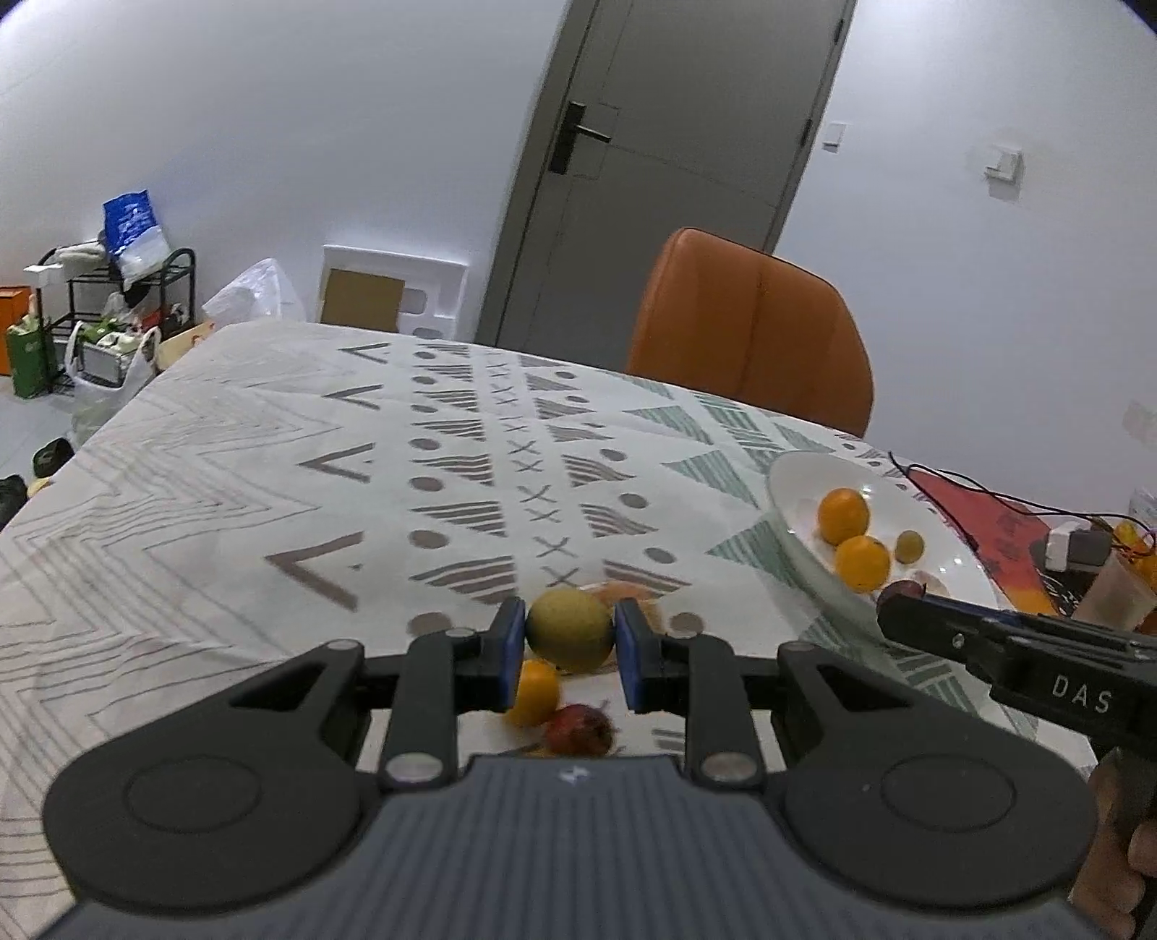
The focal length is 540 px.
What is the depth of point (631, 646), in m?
0.11
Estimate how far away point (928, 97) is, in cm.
89.5
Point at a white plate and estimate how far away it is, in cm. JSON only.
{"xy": [801, 478], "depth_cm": 37.2}
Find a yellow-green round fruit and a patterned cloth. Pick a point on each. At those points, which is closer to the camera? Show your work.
Yellow-green round fruit: at (568, 625), depth ≈ 13.4 cm
Patterned cloth: at (307, 484), depth ≈ 25.6 cm
Compare the depths: 13.4 < 25.6
Closer: yellow-green round fruit
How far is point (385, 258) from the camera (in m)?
1.44
